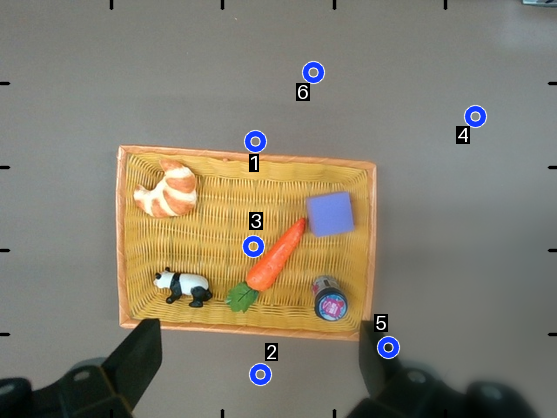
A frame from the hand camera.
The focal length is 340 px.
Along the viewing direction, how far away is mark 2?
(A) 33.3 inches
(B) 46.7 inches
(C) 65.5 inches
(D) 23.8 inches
(D) 23.8 inches
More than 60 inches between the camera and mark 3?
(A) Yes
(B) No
(B) No
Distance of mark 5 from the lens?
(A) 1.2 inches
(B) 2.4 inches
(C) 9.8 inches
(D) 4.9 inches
(D) 4.9 inches
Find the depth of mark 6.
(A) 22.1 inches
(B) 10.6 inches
(A) 22.1 inches
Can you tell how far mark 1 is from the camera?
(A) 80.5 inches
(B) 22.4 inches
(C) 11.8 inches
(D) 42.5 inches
(B) 22.4 inches
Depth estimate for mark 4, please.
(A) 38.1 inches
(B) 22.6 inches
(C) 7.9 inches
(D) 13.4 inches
(B) 22.6 inches
